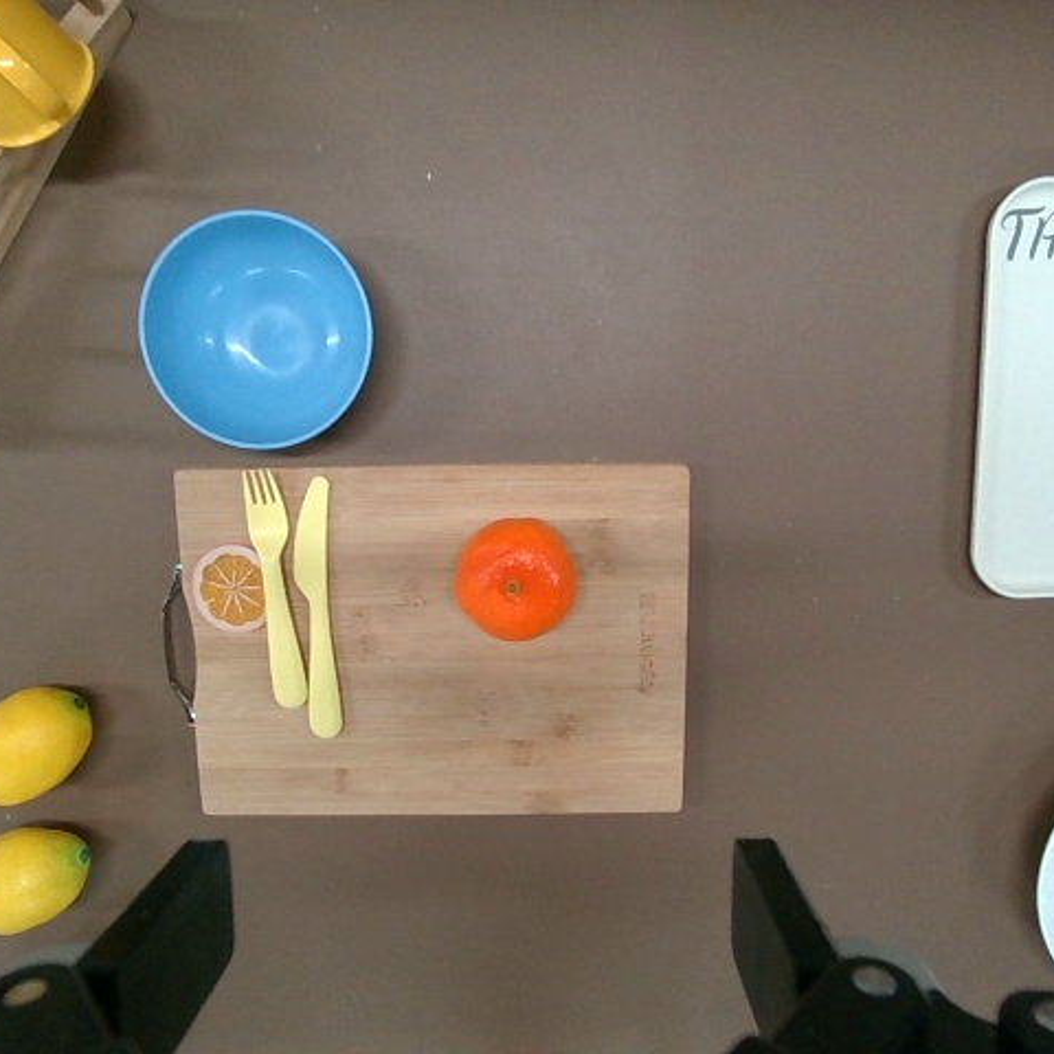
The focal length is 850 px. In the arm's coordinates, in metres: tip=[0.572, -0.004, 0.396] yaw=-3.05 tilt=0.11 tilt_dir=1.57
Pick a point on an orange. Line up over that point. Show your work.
Orange: at (519, 576)
Spot straight below the gripper: (526, 524)
Error right in the image ≈ -0.004 m
Error up in the image ≈ -0.026 m
Image right, in the arm's axes = (cos(yaw), sin(yaw)) = (cos(-3.05), sin(-3.05)) = (-0.996, -0.091)
Image up, in the arm's axes = (-sin(yaw), cos(yaw)) = (0.091, -0.996)
Move = error right · image right + error up · image up = -0.004 · (-0.996, -0.091) + (-0.026) · (0.091, -0.996) = (0.002, 0.026) m
Target = tip + move = (0.572, -0.004) + (0.002, 0.026) = (0.574, 0.022) m
Length of the move = √(0.002² + 0.026²) = 0.026 m
Lined up to begin with (within 0.02 m)? 0.026 ≥ 0.02, so no
